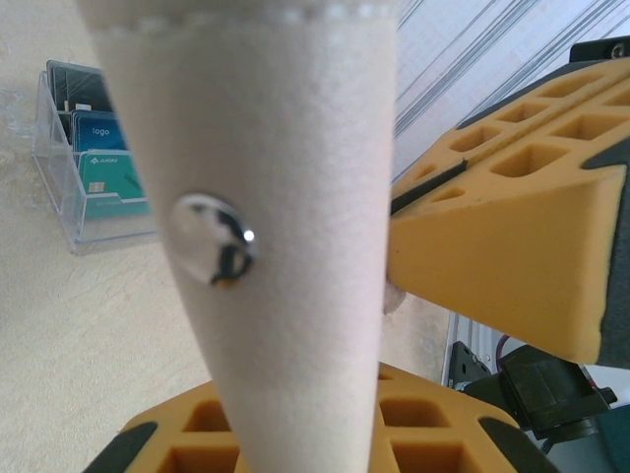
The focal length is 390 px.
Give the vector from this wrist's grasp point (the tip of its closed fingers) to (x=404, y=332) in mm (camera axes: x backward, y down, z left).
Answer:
(-380, 87, -114)

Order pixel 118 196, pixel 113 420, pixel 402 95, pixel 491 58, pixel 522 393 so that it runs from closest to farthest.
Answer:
pixel 113 420, pixel 118 196, pixel 522 393, pixel 491 58, pixel 402 95

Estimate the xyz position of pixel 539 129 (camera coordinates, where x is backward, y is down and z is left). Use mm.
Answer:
(-77, -21, -46)

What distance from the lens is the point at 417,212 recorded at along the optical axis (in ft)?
0.240

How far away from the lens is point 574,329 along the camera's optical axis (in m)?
0.062

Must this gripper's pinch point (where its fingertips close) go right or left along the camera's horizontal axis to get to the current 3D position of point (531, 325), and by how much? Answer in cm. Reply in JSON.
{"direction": "right", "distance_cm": 3.8}

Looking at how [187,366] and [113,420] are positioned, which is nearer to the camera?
[113,420]

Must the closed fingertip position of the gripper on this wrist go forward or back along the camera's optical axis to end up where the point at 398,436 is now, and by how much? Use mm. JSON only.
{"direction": "back", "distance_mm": 37}

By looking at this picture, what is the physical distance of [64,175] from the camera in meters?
0.268

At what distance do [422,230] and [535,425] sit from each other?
382 mm

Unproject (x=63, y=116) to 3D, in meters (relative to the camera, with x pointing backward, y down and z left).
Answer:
(-0.274, -0.084, 0.179)

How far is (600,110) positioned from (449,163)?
2.8 cm

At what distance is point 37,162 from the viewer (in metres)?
0.298

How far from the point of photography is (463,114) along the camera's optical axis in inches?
23.54

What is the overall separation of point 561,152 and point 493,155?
1.3 cm

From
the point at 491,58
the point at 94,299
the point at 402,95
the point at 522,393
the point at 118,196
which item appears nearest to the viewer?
the point at 94,299

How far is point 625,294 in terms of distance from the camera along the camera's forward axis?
0.197ft

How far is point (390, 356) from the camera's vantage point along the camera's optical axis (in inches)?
16.99

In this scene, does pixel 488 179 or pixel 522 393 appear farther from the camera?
pixel 522 393

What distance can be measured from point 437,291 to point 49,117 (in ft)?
0.986

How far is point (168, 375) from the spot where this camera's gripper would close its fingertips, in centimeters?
21.2

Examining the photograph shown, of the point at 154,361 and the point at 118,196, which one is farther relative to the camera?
the point at 118,196

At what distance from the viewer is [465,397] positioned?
0.066m

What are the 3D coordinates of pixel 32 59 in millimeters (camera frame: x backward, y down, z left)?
(-354, -162, 259)

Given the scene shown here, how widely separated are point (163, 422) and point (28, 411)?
21.0 cm

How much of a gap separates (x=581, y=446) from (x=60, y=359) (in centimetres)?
71.1

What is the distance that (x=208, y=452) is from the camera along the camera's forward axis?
55mm
